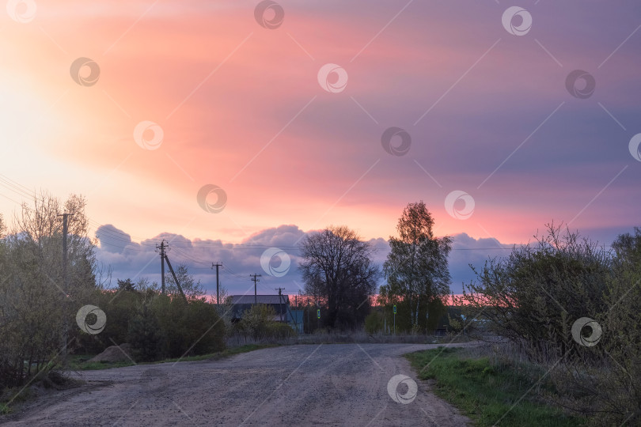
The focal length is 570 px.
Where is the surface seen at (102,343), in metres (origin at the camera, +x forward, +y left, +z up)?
(38.03, 14.45, -8.63)

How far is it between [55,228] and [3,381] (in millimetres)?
15776

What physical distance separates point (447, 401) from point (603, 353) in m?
3.33

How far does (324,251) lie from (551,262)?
53203mm

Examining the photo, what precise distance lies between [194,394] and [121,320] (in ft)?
89.4

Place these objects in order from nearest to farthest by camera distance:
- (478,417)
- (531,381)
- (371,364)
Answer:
(478,417) < (531,381) < (371,364)

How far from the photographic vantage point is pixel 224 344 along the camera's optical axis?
3328 centimetres

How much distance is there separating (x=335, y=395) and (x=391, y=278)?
42184mm

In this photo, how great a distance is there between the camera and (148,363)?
2703 cm

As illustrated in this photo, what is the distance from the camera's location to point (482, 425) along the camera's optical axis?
374 inches

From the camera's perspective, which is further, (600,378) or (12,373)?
(12,373)

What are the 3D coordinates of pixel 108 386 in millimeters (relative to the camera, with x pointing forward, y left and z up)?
(15961, 5911, -4810)

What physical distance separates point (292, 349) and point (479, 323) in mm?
19163

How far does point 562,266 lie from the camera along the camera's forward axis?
1656 cm

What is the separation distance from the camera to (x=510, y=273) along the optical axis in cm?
1666

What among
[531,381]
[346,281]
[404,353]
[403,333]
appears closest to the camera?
[531,381]

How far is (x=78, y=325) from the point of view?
858 inches

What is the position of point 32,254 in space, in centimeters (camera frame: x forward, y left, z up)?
(1587, 798, -113)

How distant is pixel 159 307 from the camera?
3014 cm

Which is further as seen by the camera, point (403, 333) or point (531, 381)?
point (403, 333)

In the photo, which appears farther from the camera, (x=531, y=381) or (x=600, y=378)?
(x=531, y=381)

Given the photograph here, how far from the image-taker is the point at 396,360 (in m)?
24.4

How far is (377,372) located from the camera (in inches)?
737
